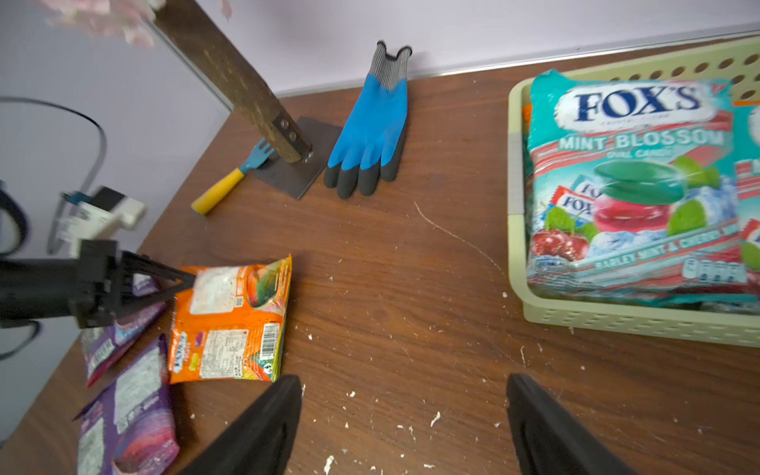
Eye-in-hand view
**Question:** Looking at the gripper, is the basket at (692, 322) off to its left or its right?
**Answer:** Easy: right.

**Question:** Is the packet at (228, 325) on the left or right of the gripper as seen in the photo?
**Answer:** Left for the packet at (228, 325).

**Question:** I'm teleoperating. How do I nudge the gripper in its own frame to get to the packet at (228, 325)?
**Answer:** Measured from the fingertips in the tool frame, the packet at (228, 325) lies 21.0 cm left, 15.5 cm down and 19.3 cm forward.

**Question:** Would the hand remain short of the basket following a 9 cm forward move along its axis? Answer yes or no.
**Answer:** no

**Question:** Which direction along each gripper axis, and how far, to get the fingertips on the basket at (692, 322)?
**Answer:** It's 18.5 cm right, 2.8 cm down and 6.4 cm forward in the gripper's frame.

